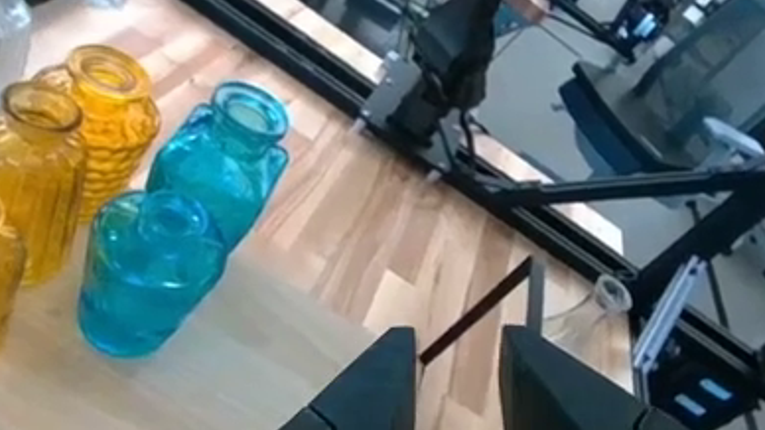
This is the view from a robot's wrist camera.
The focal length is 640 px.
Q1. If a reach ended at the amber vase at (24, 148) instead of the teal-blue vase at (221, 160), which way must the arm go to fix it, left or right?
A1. Right.

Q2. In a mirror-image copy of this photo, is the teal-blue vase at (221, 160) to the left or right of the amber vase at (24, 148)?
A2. Left.

